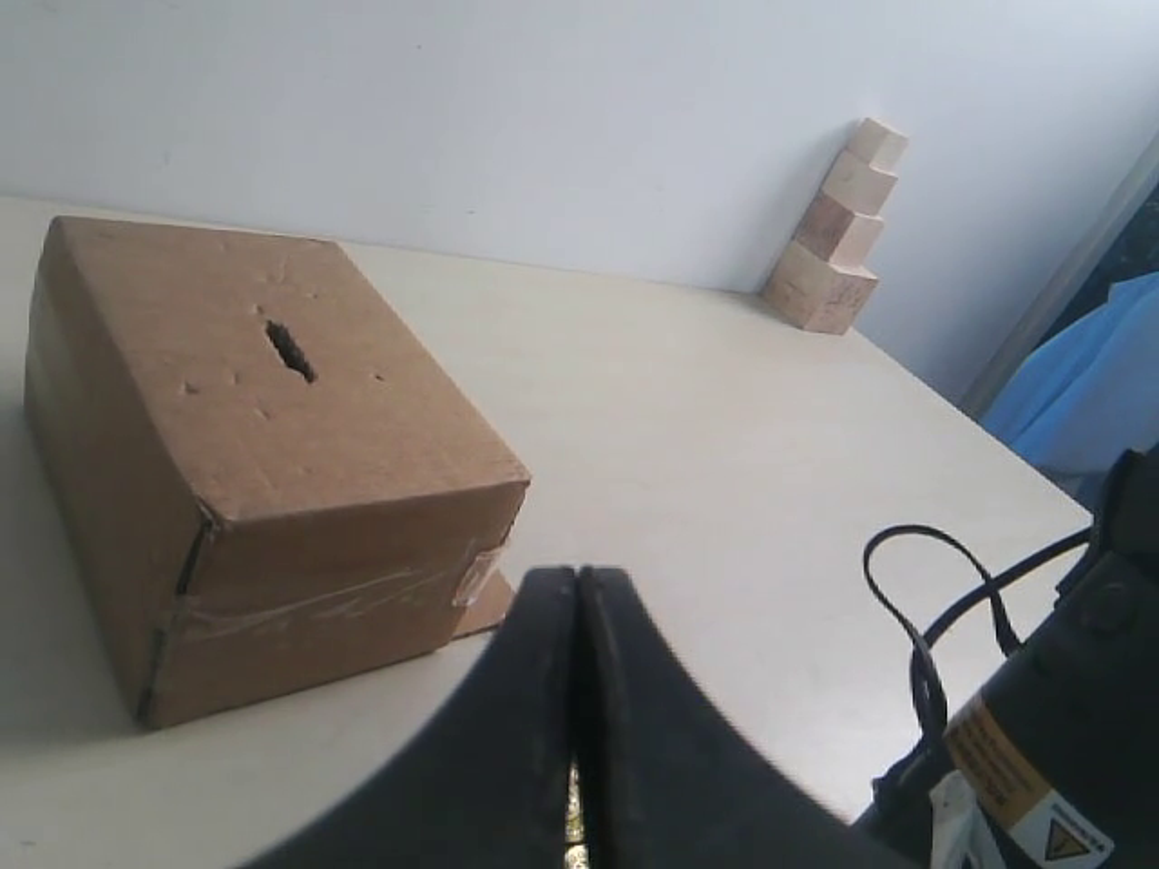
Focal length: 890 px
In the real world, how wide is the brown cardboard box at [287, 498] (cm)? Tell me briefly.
The breadth of the brown cardboard box at [287, 498] is about 16.5 centimetres.
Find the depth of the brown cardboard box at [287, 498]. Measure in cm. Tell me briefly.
The camera sees the brown cardboard box at [287, 498] at a depth of 29.2 centimetres.
